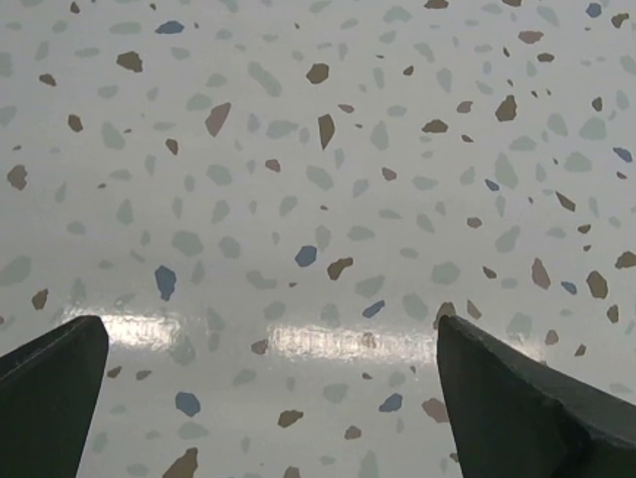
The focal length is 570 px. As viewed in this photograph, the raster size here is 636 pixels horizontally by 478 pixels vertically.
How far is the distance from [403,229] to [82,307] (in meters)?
0.21

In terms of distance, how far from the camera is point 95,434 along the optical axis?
315 mm

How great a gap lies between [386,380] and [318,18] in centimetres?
26.2

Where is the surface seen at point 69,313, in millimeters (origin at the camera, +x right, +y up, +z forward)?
(-147, -44, 333)

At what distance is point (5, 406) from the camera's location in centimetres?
9.5

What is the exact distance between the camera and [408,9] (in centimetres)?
43.3

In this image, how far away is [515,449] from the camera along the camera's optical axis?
3.91 inches

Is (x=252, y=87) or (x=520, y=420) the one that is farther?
(x=252, y=87)

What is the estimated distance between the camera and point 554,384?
0.323 ft

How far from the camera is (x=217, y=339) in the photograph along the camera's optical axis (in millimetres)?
340

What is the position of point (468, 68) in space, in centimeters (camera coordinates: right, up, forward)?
(11.1, 12.7, 42.5)

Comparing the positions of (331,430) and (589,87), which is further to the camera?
(589,87)

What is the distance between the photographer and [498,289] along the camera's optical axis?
0.38 m

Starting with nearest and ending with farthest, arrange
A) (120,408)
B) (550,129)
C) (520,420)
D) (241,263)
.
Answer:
1. (520,420)
2. (120,408)
3. (241,263)
4. (550,129)

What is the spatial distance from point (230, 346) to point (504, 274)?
0.18m

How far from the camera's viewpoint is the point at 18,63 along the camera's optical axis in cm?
37.5

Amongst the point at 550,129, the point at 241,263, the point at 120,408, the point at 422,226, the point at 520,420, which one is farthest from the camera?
the point at 550,129

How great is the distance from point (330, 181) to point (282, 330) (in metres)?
0.10

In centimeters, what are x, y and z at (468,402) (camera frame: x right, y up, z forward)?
(3.2, -3.5, 12.5)

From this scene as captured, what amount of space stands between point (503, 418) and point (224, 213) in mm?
280

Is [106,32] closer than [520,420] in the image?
No

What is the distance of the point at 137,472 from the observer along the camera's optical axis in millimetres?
313

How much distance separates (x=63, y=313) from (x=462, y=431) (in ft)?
0.89
